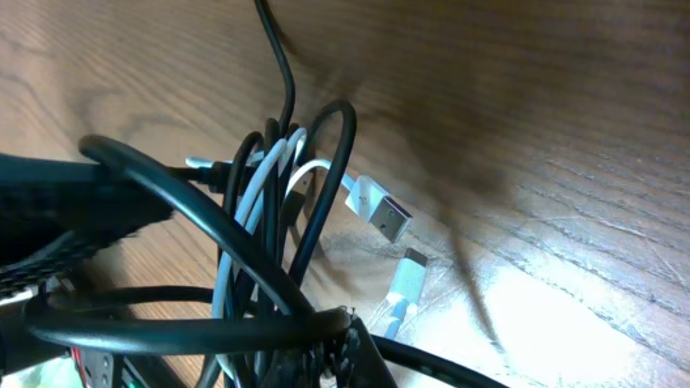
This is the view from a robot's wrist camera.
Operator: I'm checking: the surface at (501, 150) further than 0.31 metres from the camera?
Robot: no
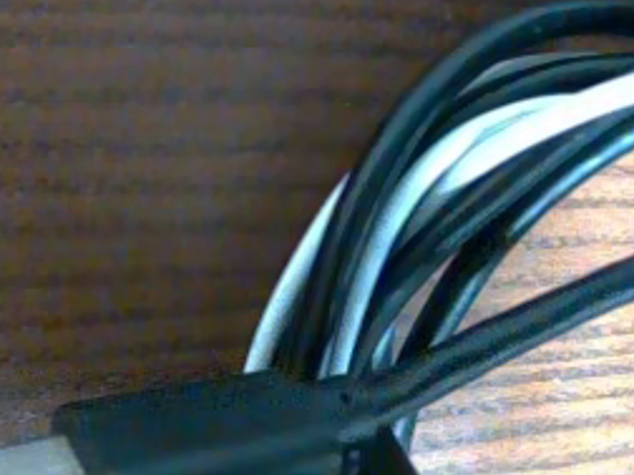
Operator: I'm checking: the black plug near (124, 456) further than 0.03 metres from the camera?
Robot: yes
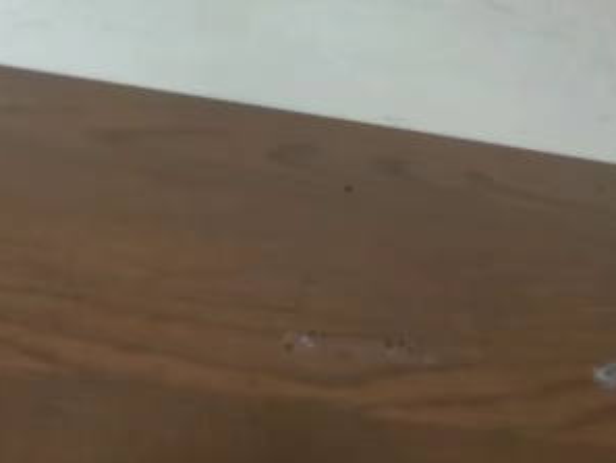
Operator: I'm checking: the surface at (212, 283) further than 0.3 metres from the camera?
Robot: yes
